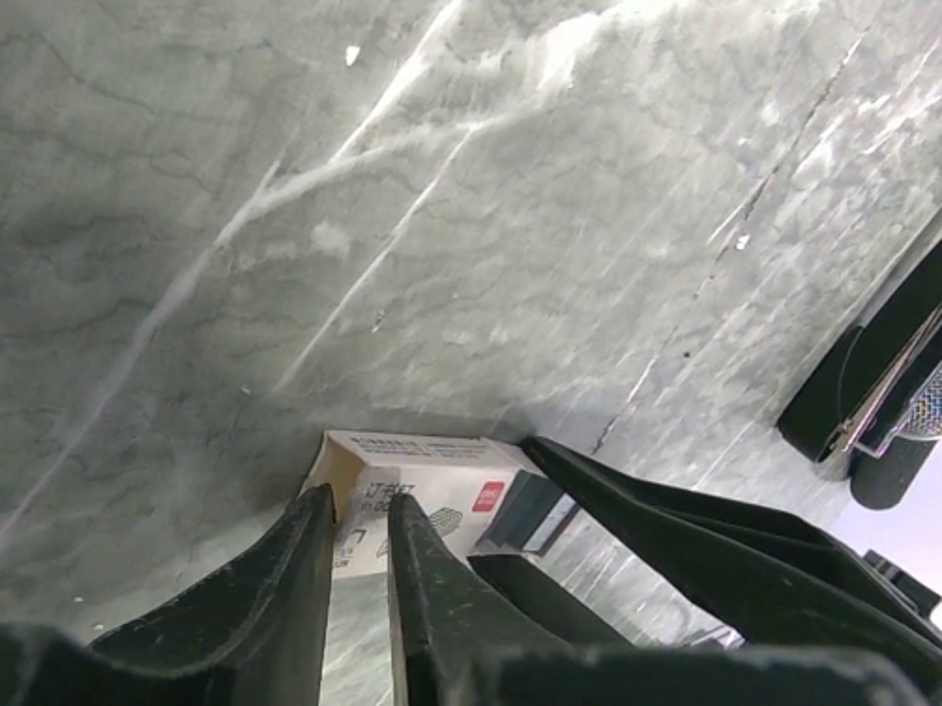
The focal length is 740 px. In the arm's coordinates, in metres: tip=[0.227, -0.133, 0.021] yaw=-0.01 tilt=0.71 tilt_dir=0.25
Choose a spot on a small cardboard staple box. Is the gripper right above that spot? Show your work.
Small cardboard staple box: pixel (459, 478)
Spot straight below the gripper: (354, 500)
Error right in the picture ≈ 0.028 m
Error up in the picture ≈ -0.010 m (measured in the arm's xy plane; from this camera angle, the point appears above the landing spot)
Picture right, in the arm's axes = (cos(yaw), sin(yaw)) = (cos(-0.01), sin(-0.01)) = (1.000, -0.010)
Picture up, in the arm's axes = (-sin(yaw), cos(yaw)) = (0.010, 1.000)
Move = error right · picture right + error up · picture up = 0.028 · (1.000, -0.010) + (-0.010) · (0.010, 1.000) = (0.028, -0.010) m
New position = tip + move = (0.227, -0.133) + (0.028, -0.010) = (0.255, -0.143) m
Length of the move = √(0.028² + (-0.010)²) = 0.030 m
Lined up (within 0.02 m)? 0.030 ≥ 0.02, so no
